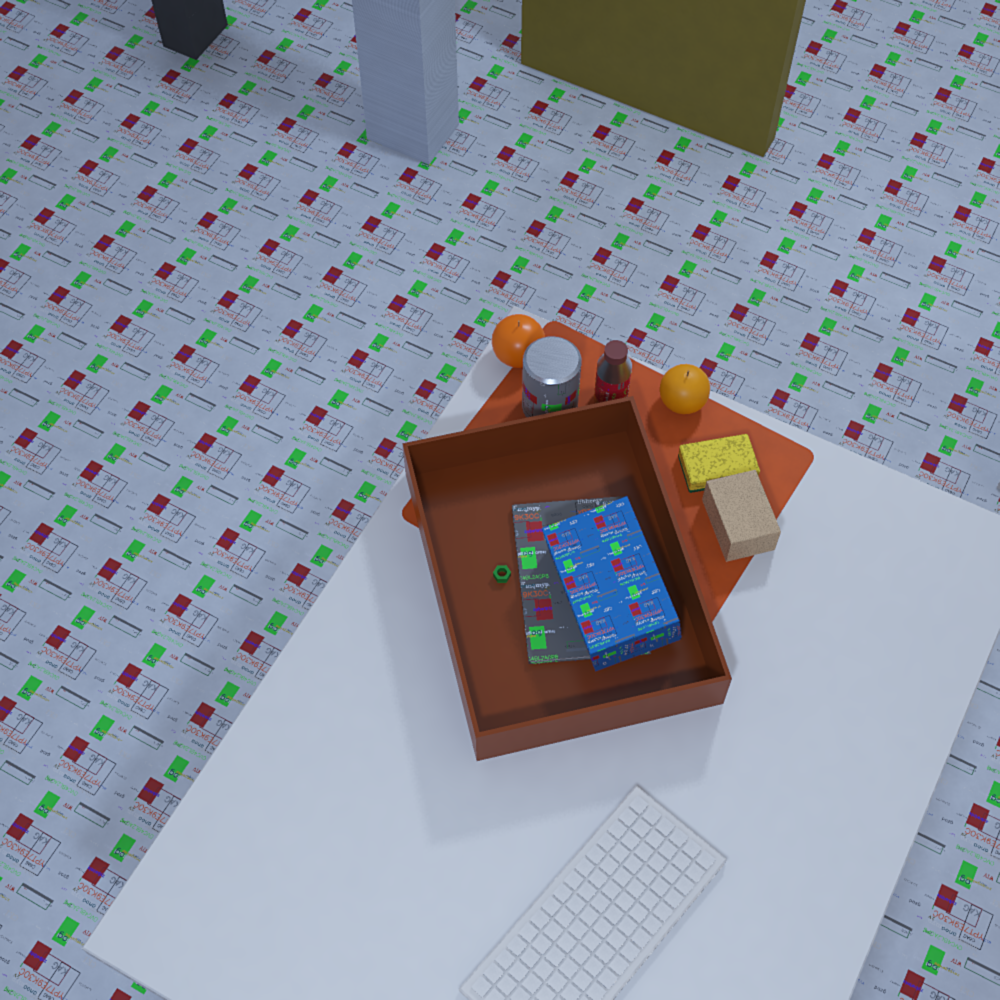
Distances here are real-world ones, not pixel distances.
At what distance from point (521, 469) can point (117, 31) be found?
223.2cm

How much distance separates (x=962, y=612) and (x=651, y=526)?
1.290 feet

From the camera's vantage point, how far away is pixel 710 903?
1.623 metres

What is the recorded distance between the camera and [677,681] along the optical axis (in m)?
1.752

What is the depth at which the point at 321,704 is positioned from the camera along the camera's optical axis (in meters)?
1.741

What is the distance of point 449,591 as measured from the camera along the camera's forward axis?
5.945 ft

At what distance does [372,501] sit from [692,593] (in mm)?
1268

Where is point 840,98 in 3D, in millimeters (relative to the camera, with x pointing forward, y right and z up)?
(3474, 804, 948)

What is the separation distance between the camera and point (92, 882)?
8.335 ft

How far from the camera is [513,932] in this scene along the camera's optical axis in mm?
1594

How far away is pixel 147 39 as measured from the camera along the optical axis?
140.69 inches

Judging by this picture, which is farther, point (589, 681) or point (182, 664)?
point (182, 664)

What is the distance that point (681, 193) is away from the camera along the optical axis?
3.326 m

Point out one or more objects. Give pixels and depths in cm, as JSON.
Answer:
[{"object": "can", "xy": [550, 376], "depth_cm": 184.4}, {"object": "box", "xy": [612, 583], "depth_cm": 172.8}]

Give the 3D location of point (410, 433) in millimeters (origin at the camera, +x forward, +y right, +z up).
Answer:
(3003, -183, 136)

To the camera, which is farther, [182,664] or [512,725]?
[182,664]

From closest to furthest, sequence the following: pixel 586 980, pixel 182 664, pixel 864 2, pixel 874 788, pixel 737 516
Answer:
pixel 586 980, pixel 874 788, pixel 737 516, pixel 182 664, pixel 864 2

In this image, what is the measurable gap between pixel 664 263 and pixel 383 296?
2.030ft
